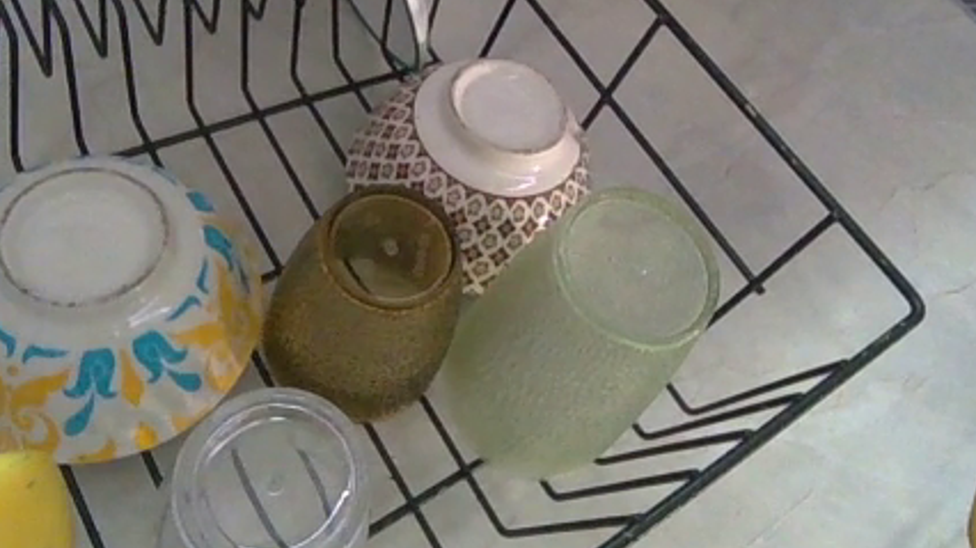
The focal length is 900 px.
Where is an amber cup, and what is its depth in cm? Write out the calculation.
Pixel: (370, 292)
Edge pixels: (290, 260), (449, 336)
Apparent span = sqrt((449 - 290)**2 + (336 - 260)**2) = 176 px
Physical span ~ 6.2 cm
Depth = focal length * physical span / apparent span = 900 * 6.2 / 176 = 31.7 cm
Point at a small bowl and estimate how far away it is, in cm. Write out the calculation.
Pixel: (90, 303)
Edge pixels: (87, 159), (87, 459)
Apparent span = 459 - 159 = 300 px
Physical span ~ 10.4 cm
Depth = focal length * physical span / apparent span = 900 * 10.4 / 300 = 31.2 cm
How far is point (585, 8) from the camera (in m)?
0.56
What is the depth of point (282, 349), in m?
0.33
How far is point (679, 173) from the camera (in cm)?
50.7
